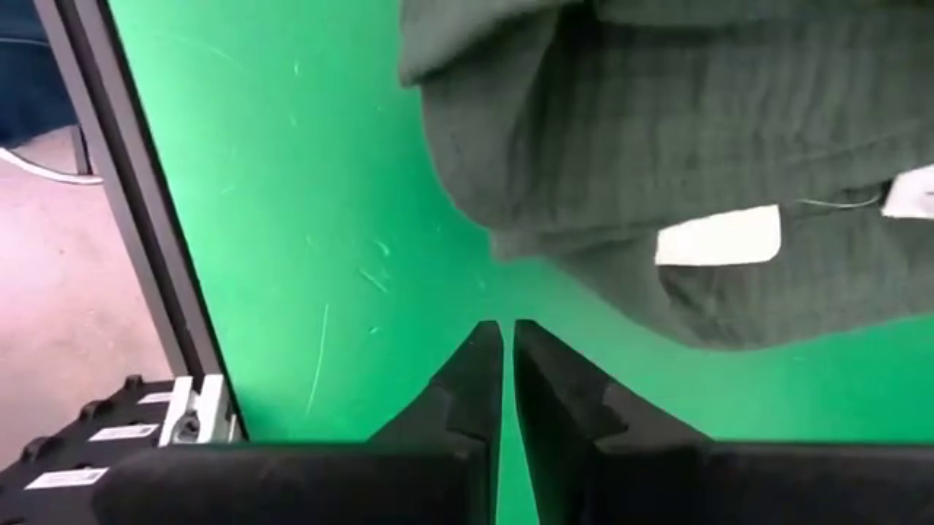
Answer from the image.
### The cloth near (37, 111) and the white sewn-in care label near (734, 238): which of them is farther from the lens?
cloth

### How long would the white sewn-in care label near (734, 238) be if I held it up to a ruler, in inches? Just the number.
1.3

